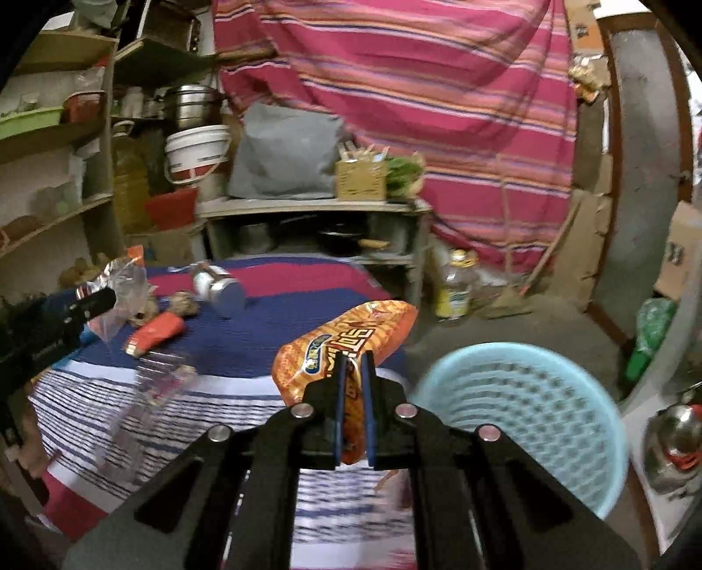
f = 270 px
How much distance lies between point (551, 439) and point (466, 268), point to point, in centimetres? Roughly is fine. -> 90 cm
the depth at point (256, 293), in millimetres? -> 421 mm
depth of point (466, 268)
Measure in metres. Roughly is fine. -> 1.07 m
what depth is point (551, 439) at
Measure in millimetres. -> 245 mm
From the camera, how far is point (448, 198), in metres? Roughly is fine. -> 1.19 m
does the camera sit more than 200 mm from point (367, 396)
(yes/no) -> no
